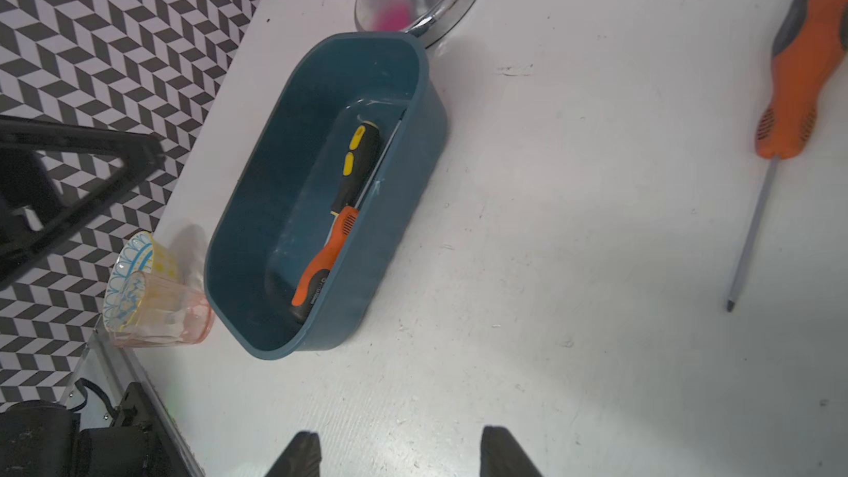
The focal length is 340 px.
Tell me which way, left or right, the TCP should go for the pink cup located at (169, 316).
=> left
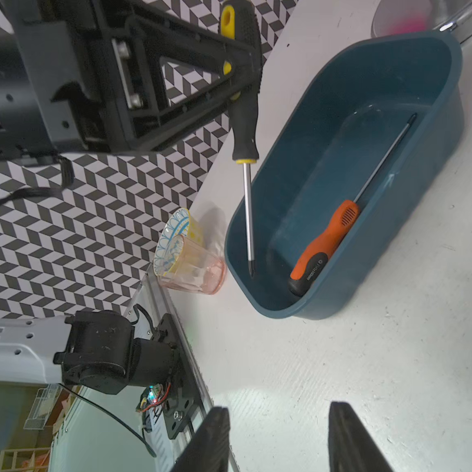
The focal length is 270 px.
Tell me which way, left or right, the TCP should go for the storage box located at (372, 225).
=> right
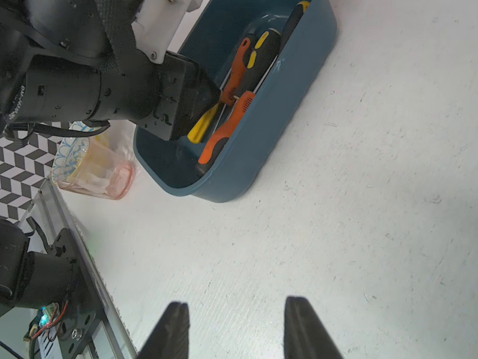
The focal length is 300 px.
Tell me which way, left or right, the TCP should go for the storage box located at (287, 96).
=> right
